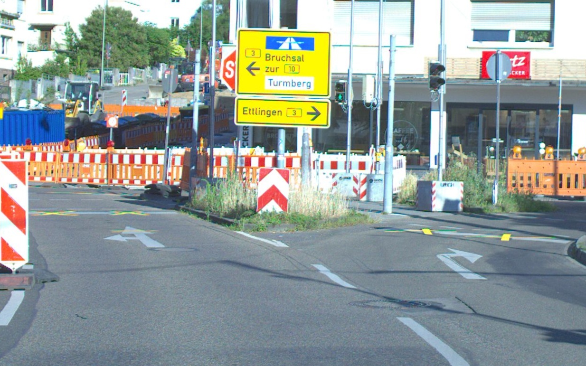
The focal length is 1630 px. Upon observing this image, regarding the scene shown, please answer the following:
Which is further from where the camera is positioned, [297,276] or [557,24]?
[557,24]

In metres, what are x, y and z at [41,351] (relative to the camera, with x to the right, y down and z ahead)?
(-1.78, 1.18, 11.56)

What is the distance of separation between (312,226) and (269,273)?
777 cm

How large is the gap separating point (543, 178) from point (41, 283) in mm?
27470

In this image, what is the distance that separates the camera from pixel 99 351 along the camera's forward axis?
11567 millimetres

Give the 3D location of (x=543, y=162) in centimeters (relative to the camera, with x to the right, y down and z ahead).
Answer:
(652, -53, 4219)

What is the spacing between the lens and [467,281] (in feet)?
58.4

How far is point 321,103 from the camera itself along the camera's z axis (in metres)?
29.1

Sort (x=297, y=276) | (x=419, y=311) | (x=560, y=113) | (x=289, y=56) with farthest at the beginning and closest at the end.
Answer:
(x=560, y=113), (x=289, y=56), (x=297, y=276), (x=419, y=311)

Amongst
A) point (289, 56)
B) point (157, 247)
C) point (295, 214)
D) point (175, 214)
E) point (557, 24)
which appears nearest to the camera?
point (157, 247)

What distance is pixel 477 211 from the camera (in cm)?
3262

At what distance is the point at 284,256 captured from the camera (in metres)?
20.7

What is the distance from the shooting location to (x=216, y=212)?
1181 inches

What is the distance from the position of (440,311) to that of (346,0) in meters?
35.7

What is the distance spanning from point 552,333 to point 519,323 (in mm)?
724

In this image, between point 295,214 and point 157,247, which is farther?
point 295,214

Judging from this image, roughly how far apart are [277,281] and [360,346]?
5650mm

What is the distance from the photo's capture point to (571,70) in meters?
46.8

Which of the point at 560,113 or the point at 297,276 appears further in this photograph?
the point at 560,113

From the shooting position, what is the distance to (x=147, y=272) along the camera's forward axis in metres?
18.5

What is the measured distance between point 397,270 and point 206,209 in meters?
12.2

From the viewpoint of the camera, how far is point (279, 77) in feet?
95.5

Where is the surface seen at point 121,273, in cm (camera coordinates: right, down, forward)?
(-194, 101, 1849)
